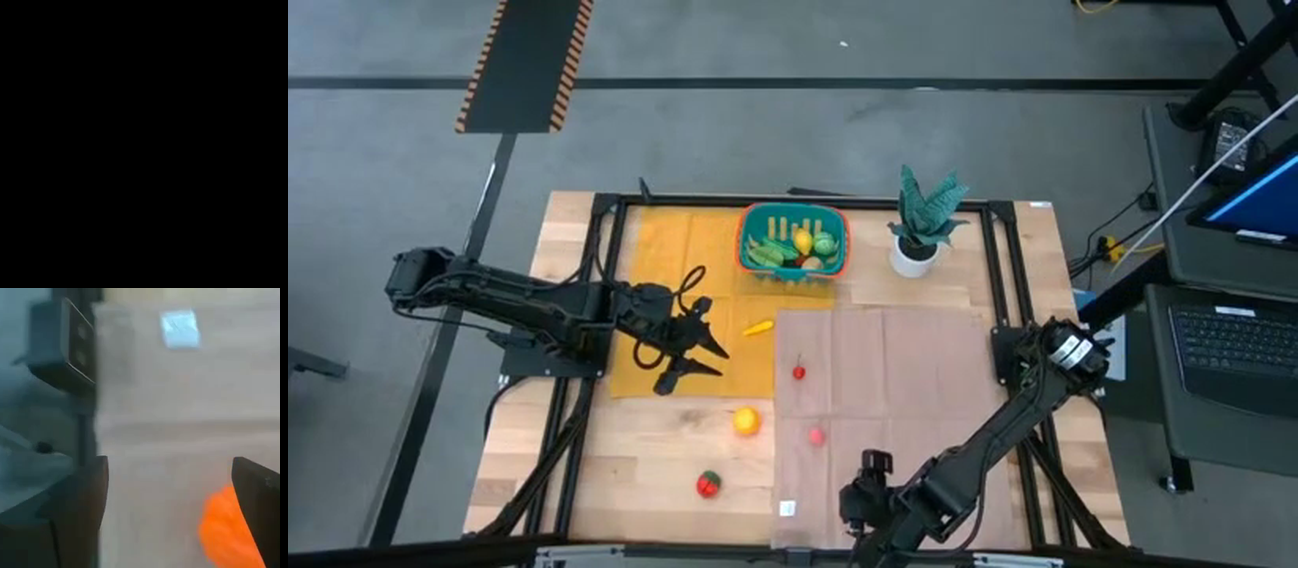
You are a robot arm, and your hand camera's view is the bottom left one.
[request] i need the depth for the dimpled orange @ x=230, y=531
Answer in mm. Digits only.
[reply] 138
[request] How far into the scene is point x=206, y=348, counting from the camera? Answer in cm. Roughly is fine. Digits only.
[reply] 19
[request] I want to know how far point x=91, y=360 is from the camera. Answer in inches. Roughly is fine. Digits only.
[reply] 7
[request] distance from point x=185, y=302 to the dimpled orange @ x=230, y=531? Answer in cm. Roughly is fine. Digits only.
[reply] 17
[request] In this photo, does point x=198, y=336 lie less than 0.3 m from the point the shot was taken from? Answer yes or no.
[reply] Yes.
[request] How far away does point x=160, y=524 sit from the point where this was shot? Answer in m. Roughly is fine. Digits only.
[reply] 0.17
